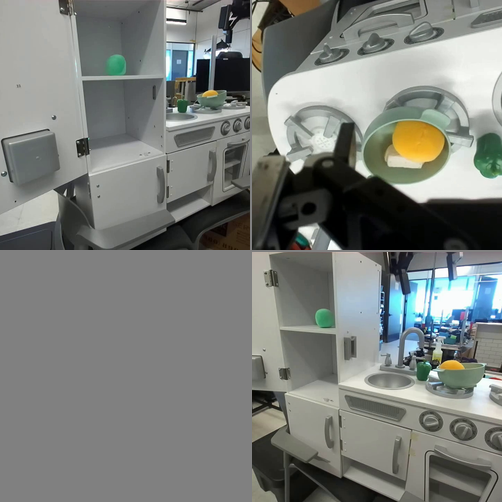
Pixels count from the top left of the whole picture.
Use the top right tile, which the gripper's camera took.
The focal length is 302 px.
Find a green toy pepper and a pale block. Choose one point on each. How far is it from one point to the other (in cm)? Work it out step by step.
Green toy pepper: at (492, 155), depth ≈ 41.0 cm
Pale block: at (403, 160), depth ≈ 41.5 cm
Gap across the image ≈ 12.0 cm
Depth gap = 41.5 − 41.0 = 0.5 cm
Distance = √(gap across the image² + depth gap²) = √(12.0² + 0.5²) = 12.0 cm
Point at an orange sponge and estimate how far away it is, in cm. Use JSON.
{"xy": [417, 140], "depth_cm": 37.8}
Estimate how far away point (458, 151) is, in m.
0.471
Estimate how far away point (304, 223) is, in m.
0.114
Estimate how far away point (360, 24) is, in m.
0.512
